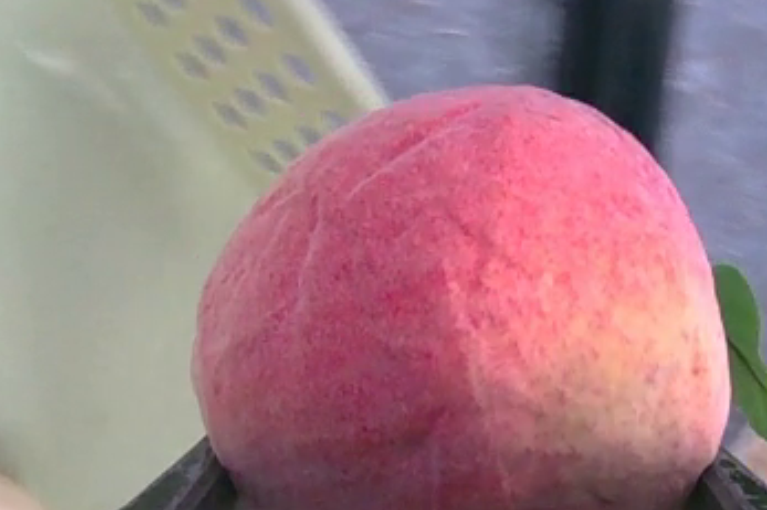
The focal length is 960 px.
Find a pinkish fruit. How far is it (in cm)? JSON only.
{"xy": [467, 319], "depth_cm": 10.4}
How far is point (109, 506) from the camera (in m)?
0.25
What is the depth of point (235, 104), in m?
0.24
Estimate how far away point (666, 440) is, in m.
0.11
